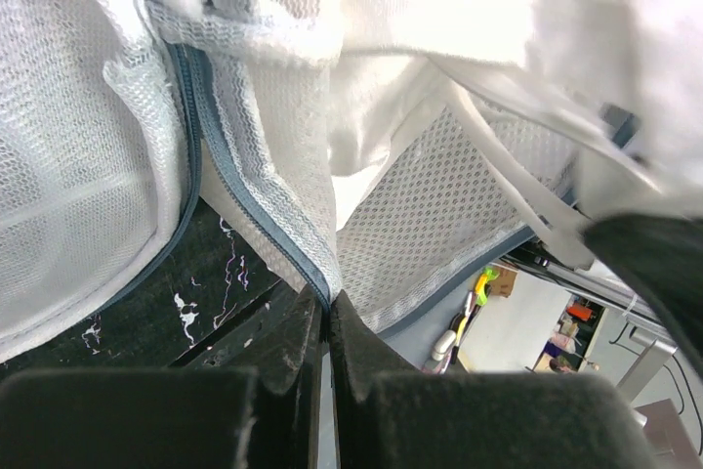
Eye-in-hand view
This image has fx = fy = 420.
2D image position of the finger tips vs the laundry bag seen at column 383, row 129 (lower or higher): Lower.
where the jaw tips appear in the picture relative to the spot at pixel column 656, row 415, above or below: Above.
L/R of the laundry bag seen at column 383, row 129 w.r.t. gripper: Right.
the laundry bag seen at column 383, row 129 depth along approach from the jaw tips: 55 millimetres.
